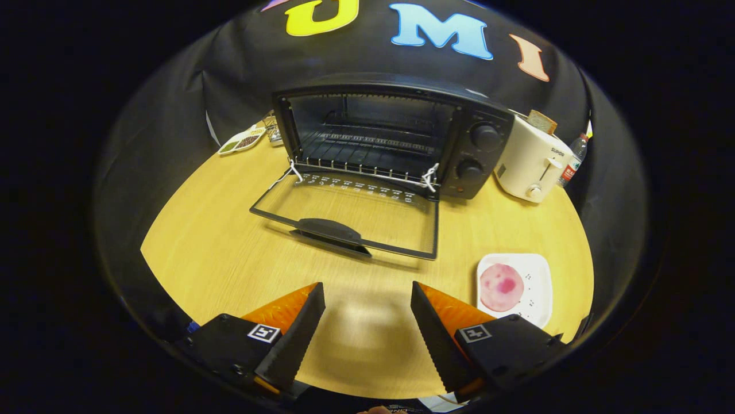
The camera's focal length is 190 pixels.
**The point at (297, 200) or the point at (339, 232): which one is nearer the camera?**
The point at (339, 232)

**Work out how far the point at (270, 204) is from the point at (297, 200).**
0.050 meters

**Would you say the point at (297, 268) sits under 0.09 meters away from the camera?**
No

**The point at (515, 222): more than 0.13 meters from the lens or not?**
Yes

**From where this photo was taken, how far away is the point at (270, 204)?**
0.284 meters

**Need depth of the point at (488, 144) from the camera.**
0.184 meters

